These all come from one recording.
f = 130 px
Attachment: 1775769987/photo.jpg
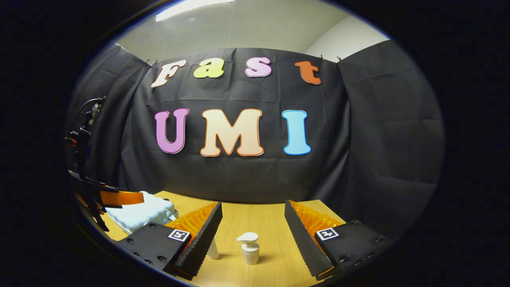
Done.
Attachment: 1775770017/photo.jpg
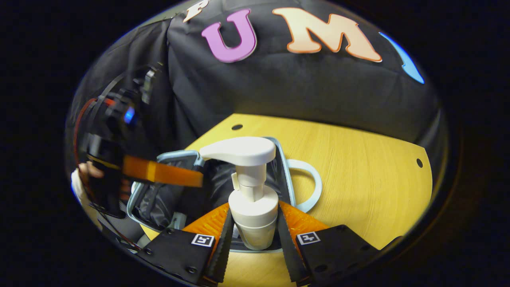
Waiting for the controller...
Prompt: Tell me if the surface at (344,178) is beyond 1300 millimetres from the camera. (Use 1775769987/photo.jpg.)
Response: No.

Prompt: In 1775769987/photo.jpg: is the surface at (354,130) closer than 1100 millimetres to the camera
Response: Yes.

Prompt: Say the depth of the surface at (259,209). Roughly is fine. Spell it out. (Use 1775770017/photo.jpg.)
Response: Ninety-two millimetres.

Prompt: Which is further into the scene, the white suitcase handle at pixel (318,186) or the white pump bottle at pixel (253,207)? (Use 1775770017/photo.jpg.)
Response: The white suitcase handle.

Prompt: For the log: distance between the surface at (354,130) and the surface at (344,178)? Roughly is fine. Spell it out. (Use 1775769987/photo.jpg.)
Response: Four hundred nine millimetres.

